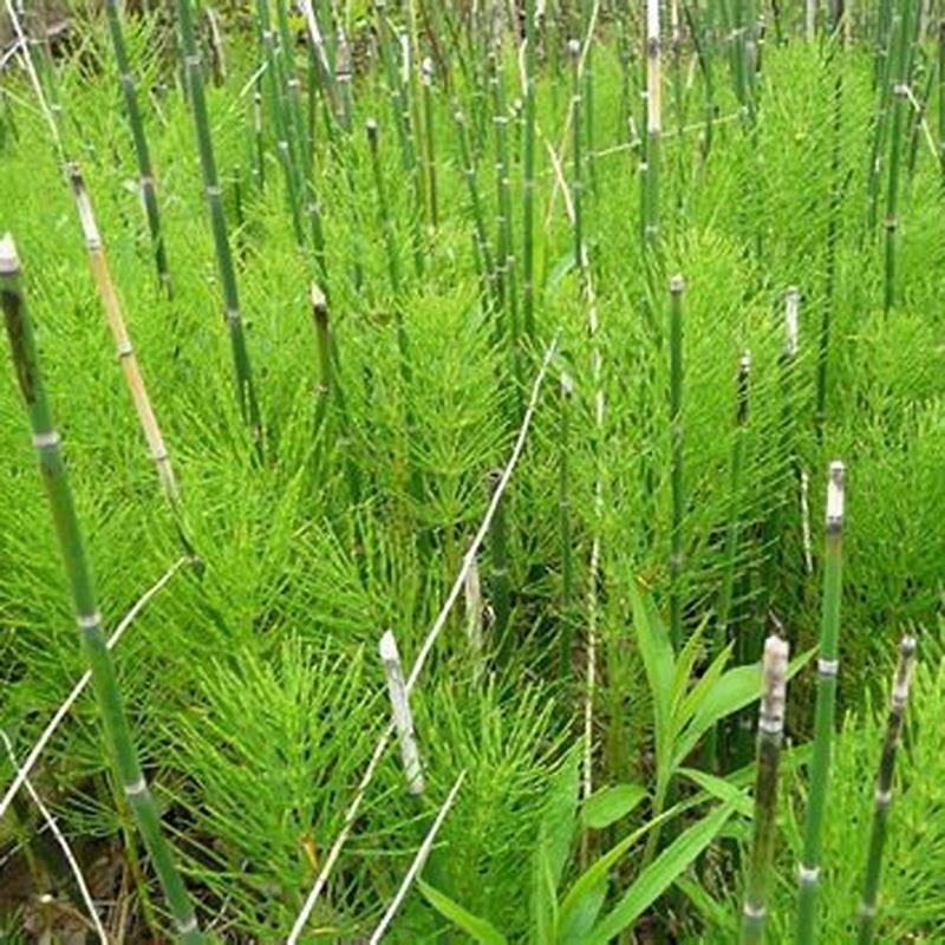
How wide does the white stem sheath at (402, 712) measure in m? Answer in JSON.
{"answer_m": 0.01}
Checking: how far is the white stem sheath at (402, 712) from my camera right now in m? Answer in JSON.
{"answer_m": 1.10}
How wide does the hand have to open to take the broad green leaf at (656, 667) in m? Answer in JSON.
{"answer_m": 0.02}
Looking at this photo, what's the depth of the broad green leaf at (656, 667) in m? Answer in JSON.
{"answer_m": 1.30}
